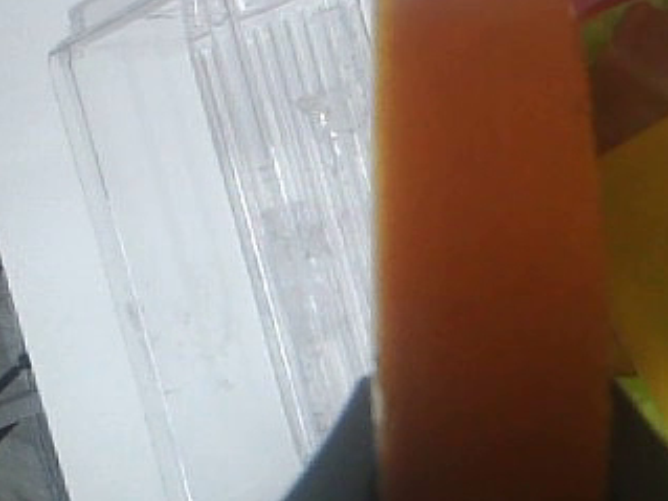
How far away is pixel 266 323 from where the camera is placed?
1.342 feet

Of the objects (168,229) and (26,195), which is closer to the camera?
(168,229)

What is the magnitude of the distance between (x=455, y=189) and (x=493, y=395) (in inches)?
0.64

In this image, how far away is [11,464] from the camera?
14.783 feet

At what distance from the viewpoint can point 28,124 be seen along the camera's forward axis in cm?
59.9

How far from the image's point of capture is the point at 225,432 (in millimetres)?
428

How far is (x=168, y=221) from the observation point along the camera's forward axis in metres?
0.426

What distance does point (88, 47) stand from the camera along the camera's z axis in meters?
0.381

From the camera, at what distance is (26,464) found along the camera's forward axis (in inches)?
172.28

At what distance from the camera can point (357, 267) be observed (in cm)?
34.1

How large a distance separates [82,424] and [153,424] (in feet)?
0.927

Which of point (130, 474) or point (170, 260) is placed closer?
point (170, 260)

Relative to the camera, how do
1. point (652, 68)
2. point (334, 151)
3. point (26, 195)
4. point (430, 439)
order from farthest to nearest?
1. point (26, 195)
2. point (334, 151)
3. point (652, 68)
4. point (430, 439)

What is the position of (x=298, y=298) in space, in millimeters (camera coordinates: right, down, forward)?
(-12, 17, 382)

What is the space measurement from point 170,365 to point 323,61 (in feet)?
0.479

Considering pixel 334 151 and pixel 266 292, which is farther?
pixel 266 292

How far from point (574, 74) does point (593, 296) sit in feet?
0.062

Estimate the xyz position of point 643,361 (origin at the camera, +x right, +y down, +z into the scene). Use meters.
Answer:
(0.059, 0.021, 0.195)

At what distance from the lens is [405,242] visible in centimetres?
8.2

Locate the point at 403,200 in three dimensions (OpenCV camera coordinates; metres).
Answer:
(0.005, -0.004, 0.082)

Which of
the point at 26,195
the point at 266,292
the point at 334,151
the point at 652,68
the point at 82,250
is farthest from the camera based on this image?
the point at 26,195

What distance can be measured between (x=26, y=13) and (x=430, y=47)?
1.648 ft
